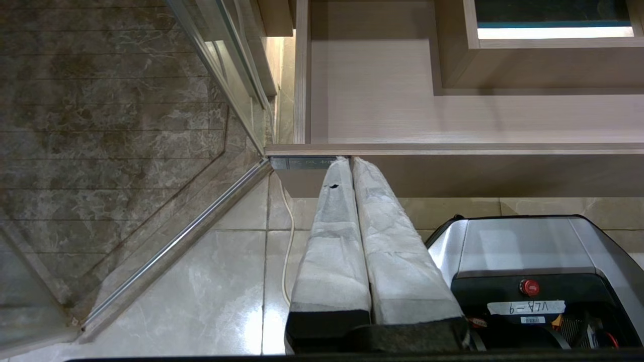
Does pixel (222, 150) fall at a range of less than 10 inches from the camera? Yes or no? no
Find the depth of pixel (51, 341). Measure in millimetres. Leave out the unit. 656
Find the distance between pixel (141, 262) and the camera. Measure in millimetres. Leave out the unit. 776
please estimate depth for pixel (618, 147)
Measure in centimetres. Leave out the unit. 36.7
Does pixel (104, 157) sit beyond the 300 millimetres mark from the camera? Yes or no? yes
